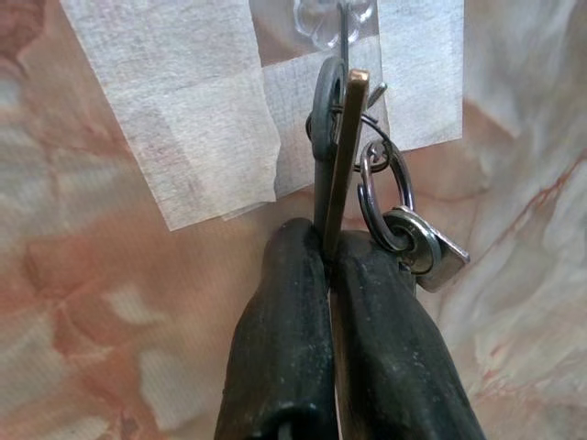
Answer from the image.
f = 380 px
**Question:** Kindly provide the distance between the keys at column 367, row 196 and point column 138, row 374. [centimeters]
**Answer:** about 9.0 cm

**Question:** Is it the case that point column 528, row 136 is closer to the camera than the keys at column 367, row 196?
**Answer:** no

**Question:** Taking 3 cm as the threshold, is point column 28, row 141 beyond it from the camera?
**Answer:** yes

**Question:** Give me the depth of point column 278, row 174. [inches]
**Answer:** about 4.2 in

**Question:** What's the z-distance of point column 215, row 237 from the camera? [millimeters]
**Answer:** about 108 mm

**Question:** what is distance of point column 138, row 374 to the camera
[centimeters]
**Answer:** about 11.6 cm

